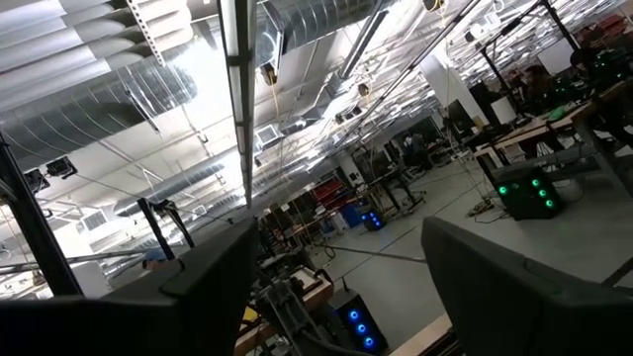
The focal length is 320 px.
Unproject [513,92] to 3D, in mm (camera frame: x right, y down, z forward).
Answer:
(2148, -899, 3447)

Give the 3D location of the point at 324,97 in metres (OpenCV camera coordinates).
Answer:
(0.166, -1.325, 5.445)

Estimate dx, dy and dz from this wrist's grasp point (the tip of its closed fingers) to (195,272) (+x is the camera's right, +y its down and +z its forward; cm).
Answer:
(-3.6, 0.2, -4.2)

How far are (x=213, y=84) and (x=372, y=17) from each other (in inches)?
73.81

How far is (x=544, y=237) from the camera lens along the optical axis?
9.386ft

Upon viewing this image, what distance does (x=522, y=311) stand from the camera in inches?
2.48

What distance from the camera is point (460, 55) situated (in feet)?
15.965

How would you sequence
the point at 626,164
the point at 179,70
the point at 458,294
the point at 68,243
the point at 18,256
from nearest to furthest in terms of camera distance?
the point at 458,294 < the point at 179,70 < the point at 626,164 < the point at 18,256 < the point at 68,243

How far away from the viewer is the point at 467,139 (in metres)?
3.753

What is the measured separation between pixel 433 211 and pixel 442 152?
1.137 metres

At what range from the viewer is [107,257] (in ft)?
15.668

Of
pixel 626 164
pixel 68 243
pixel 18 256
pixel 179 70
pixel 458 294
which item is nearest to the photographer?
pixel 458 294

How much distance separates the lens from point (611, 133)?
2.917 meters

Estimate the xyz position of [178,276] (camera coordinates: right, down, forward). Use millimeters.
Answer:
(-28, 21, 65)

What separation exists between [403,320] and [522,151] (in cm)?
228.2

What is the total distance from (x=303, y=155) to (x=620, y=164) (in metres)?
4.096

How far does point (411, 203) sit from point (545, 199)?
2.762 m

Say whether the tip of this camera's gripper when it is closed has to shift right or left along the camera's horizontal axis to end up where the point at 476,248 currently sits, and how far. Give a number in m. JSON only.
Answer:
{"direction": "right", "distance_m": 0.029}

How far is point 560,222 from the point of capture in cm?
296.6

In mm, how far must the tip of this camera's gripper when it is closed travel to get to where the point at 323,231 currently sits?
5781

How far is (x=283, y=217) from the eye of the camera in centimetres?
570.4

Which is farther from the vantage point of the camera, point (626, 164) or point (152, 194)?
point (152, 194)

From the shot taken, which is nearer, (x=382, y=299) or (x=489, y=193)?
(x=382, y=299)

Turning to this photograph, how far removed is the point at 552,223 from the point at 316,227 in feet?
11.896

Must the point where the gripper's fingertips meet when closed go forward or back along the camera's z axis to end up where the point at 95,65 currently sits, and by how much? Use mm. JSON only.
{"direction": "forward", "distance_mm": 1828}

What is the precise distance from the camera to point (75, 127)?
2357 millimetres
